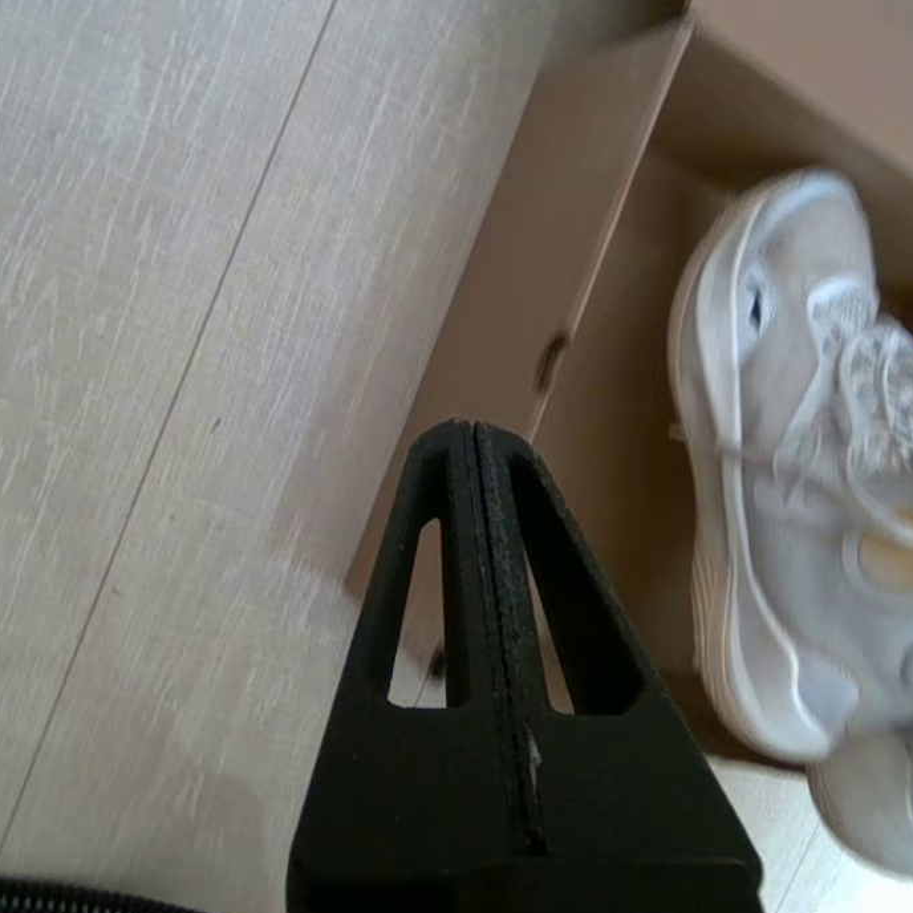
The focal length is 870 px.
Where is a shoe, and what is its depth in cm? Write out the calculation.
Pixel: (847, 538)
Edges: (804, 171), (859, 731)
Size in pixels = √((859 - 804)² + (731 - 171)²) = 563 px
Physical size ≈ 28.2 cm
Distance = focal length × physical size / size in pixels = 870 × 28.2 / 563 = 43.6 cm
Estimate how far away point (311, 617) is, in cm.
51.0
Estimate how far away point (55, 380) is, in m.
0.432
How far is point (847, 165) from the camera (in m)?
0.458
